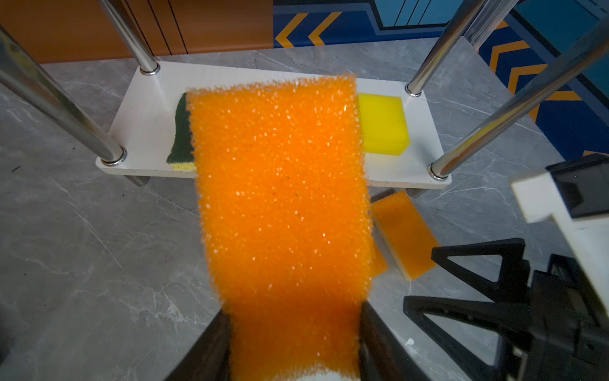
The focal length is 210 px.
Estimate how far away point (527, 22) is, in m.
0.52
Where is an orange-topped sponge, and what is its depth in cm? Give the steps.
Location: (280, 184)
Opposite edges: (203, 243), (372, 224)
Span in the image = sqrt((372 - 203)^2 + (243 - 224)^2) = 170 px
Actual span ≈ 6.8 cm
Depth = focal length * actual span / span in the image = 210 * 6.8 / 170 = 8.4 cm
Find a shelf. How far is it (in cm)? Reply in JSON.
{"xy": [145, 109], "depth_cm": 32.2}
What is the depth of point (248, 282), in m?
0.08
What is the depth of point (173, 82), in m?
0.35
